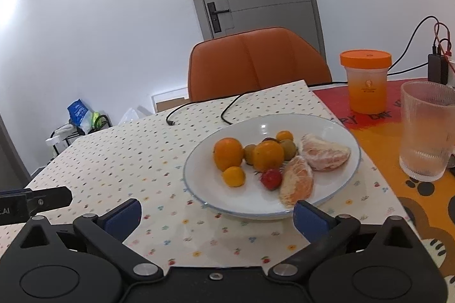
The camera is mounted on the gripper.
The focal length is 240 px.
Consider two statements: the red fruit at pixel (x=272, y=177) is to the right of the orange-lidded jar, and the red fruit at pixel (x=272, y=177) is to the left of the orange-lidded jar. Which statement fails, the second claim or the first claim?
the first claim
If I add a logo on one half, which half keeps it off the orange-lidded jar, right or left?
left
